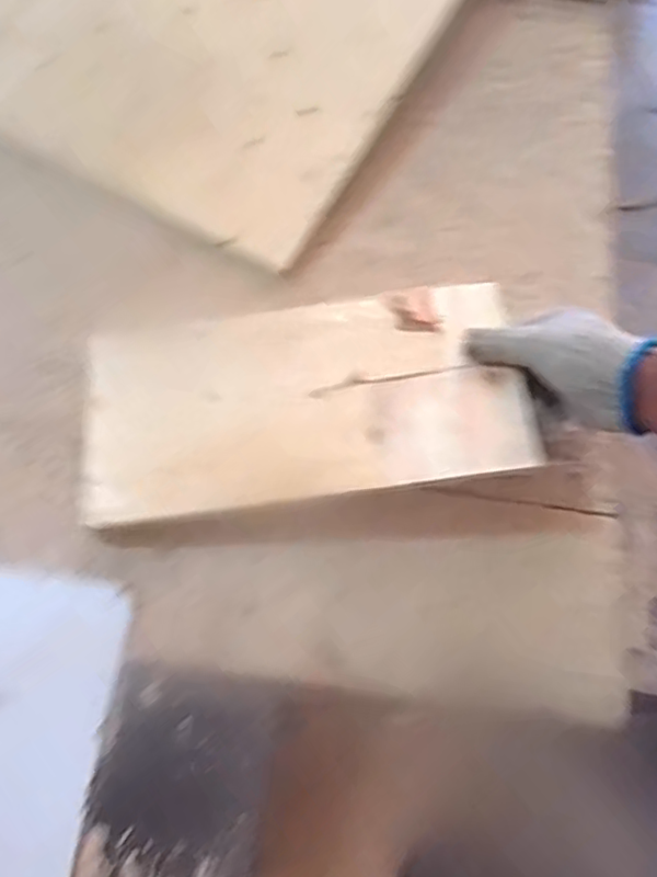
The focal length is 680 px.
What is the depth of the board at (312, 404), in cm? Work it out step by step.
Opposite edges: (83, 438), (521, 376)
Real span ≈ 35.0 cm
Span in the image = √((521 − 83)² + (438 − 376)²) = 442 px
Depth = focal length × real span ÷ span in the image = 680 × 35.0 ÷ 442 = 53.8 cm
